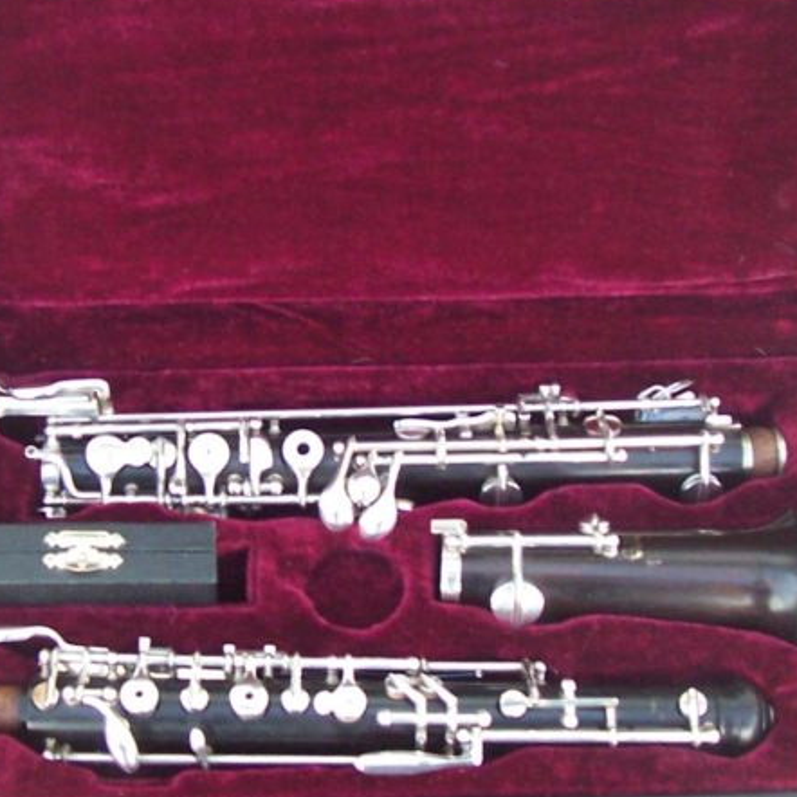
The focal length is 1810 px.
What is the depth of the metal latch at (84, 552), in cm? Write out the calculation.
Endpoints: (42, 559), (124, 559)
Physical span ≈ 2.6 cm
Span in pixels = 124 − 42 = 82 px
Depth = focal length × physical span ÷ span in pixels = 1810 × 2.6 ÷ 82 = 57.4 cm
